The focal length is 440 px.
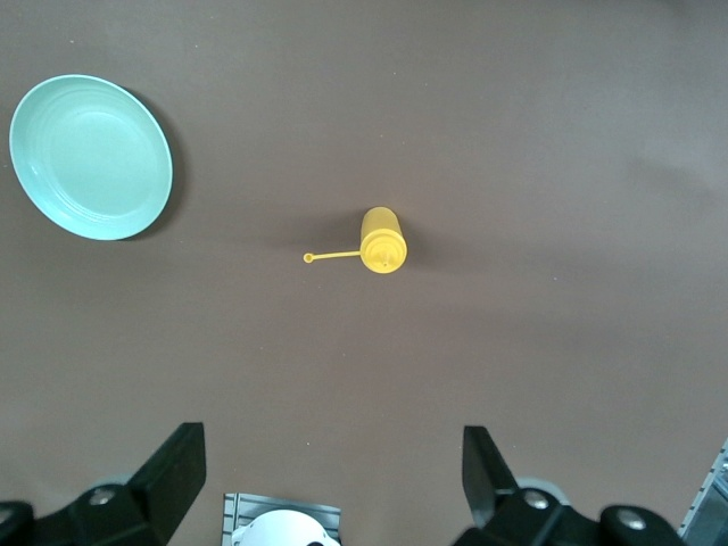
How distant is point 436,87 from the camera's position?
532mm

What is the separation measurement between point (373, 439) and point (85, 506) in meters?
0.633

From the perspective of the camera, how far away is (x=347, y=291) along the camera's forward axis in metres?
0.617

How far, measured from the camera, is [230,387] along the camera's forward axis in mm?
670

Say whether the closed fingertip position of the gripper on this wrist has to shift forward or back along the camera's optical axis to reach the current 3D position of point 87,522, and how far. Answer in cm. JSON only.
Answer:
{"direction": "back", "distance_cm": 6.8}

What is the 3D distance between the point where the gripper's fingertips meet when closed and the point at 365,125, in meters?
0.456

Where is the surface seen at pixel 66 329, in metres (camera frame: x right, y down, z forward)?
(-0.445, 0.080, 0.645)

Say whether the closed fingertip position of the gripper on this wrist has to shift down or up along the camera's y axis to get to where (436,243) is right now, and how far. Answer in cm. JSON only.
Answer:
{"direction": "up", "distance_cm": 10.1}

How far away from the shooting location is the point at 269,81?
533mm

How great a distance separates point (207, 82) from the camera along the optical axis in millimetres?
535

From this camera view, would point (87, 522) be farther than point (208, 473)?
No

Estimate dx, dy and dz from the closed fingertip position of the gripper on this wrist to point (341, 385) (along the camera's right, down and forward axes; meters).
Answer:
(-0.027, 0.106, 0.501)

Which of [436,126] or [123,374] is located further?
[123,374]

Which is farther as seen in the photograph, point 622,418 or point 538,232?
point 622,418

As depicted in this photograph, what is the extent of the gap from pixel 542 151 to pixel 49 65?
0.617 m

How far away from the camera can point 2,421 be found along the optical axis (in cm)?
69.8

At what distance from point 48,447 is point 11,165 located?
45.2 centimetres

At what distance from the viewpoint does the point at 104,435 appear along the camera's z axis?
2.306ft

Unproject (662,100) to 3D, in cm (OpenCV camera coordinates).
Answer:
(36.0, -21.3, 53.2)

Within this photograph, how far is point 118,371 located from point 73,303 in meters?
0.121

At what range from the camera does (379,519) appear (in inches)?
29.39

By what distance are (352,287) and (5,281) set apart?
1.627ft

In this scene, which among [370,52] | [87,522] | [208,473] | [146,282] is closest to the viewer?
[87,522]

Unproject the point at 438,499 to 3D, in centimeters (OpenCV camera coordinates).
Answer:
(11.9, 37.6, 73.1)

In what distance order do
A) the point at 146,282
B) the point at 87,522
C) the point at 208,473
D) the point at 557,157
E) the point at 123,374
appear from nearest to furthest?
the point at 87,522
the point at 557,157
the point at 146,282
the point at 123,374
the point at 208,473

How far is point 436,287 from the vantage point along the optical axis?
2.008ft

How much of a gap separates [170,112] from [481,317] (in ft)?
1.619
